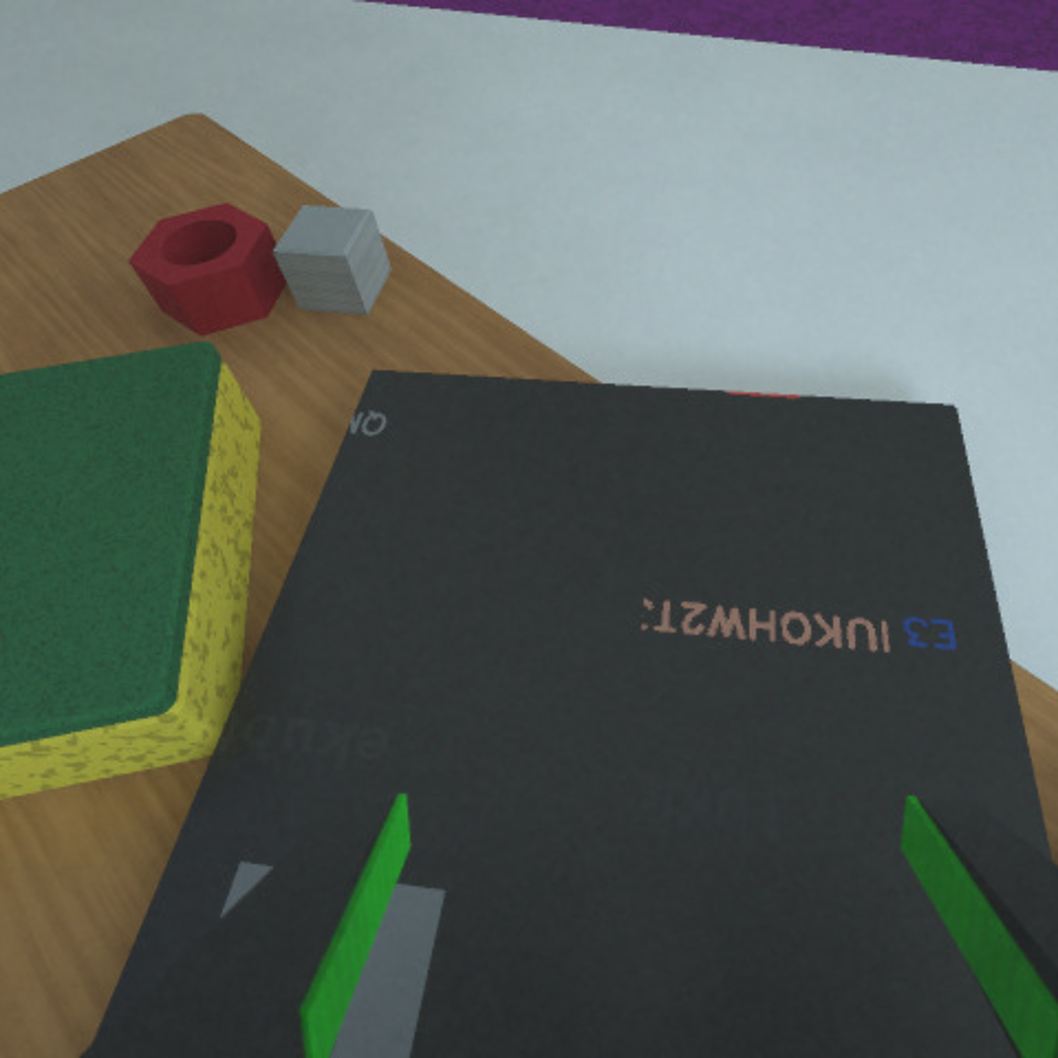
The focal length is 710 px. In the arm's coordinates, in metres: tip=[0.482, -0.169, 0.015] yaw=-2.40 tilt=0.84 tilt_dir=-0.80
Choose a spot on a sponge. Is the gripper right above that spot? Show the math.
Sponge: at (69, 578)
Going straight down, the gripper lands at: (646, 872)
Error right in the image ~ -0.118 m
Error up in the image ~ 0.052 m
Image right, in the arm's axes = (cos(yaw), sin(yaw)) = (cos(-2.40), sin(-2.40)) = (-0.737, -0.675)
Image up, in the arm's axes = (-sin(yaw), cos(yaw)) = (0.675, -0.737)
Move = error right * image right + error up * image up = -0.118 * (-0.737, -0.675) + 0.052 * (0.675, -0.737) = (0.122, 0.041) m
Target = tip + move = (0.482, -0.169) + (0.122, 0.041) = (0.604, -0.128) m
Distance to move = sqrt(0.122**2 + 0.041**2) = 0.129 m
Lined up (within 0.02 m)? 0.129 >= 0.02, so no
